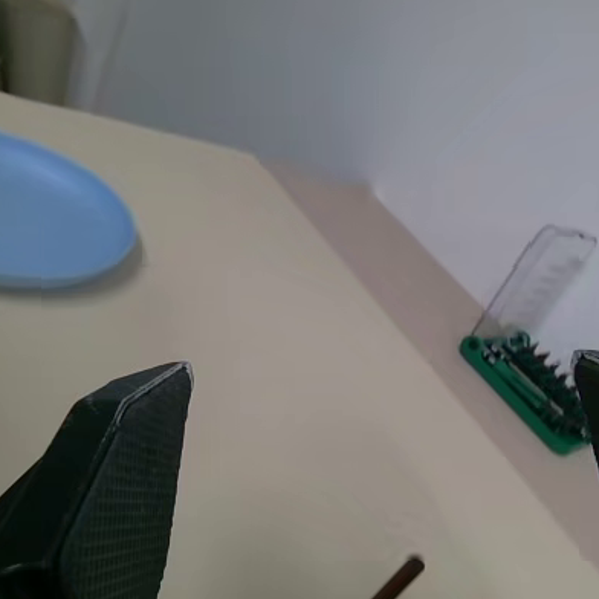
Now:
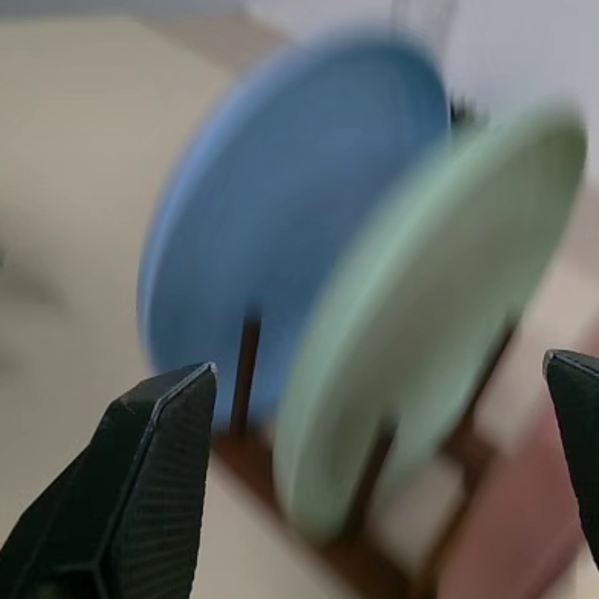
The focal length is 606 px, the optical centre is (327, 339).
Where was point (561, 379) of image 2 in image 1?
on the gripper
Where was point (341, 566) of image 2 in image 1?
out of view
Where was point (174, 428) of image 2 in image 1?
on the gripper
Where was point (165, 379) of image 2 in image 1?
on the gripper
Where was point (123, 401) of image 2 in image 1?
on the gripper
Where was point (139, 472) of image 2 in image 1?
on the gripper
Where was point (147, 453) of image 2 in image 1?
on the gripper
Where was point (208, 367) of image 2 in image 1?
on the gripper
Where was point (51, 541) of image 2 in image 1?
on the gripper
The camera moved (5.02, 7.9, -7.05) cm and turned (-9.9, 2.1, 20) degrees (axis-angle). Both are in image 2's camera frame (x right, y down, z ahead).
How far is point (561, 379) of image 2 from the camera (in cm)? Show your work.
In image 1: it moves with the camera, so can't triangulate
Depth ~ 9.7 cm
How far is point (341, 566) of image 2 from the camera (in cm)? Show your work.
In image 1: out of view, so can't triangulate
Depth ~ 26.8 cm
